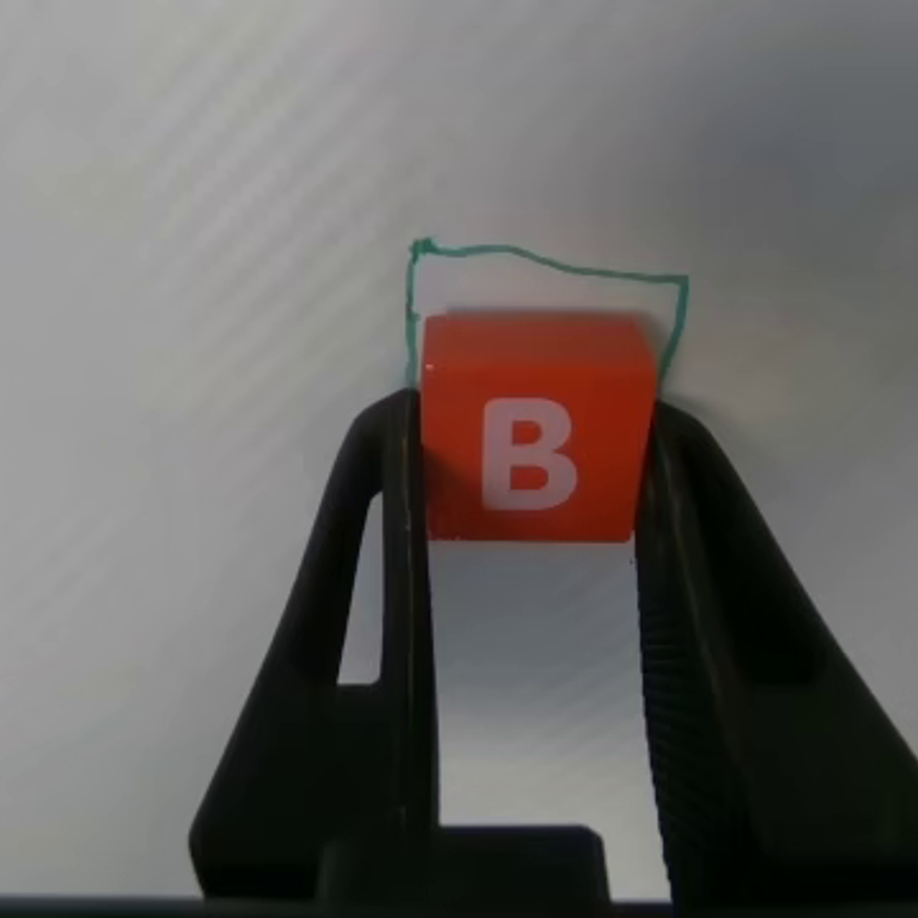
Question: Width of the block @ (x=536, y=378) please.
Answer: From the image, the width of the block @ (x=536, y=378) is estimated at 29 mm.

